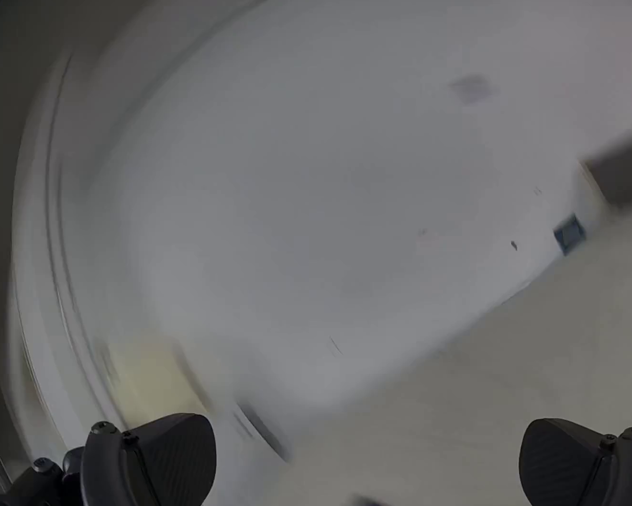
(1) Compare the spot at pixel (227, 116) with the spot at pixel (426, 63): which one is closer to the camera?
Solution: The spot at pixel (426, 63).
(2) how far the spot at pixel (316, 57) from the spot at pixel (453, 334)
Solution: 65.8 inches.
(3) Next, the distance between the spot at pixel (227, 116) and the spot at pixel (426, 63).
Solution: 45.9 inches.
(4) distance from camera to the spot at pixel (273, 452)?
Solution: 44.9 inches.
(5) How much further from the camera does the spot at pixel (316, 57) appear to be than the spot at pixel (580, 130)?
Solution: 18.5 inches.
